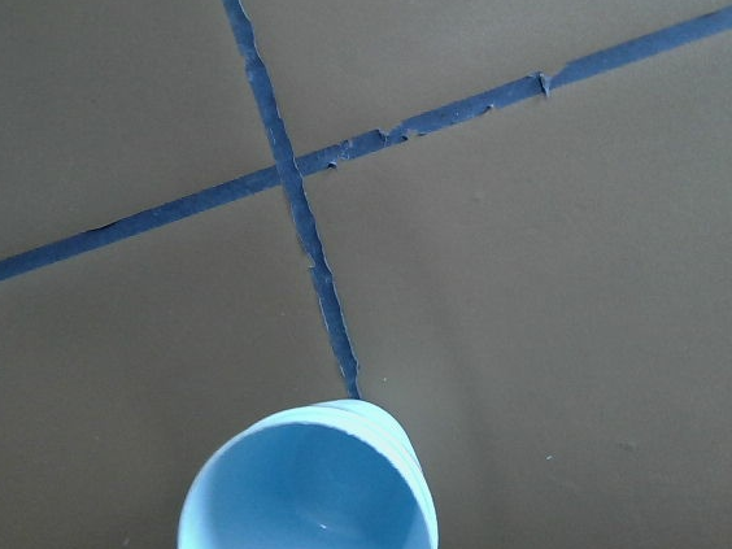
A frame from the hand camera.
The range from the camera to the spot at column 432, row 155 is 280 millimeters.
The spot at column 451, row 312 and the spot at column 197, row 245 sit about 125 millimeters from each other.
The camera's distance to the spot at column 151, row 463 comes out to 286 millimeters.
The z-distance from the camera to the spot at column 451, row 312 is 276 millimeters.
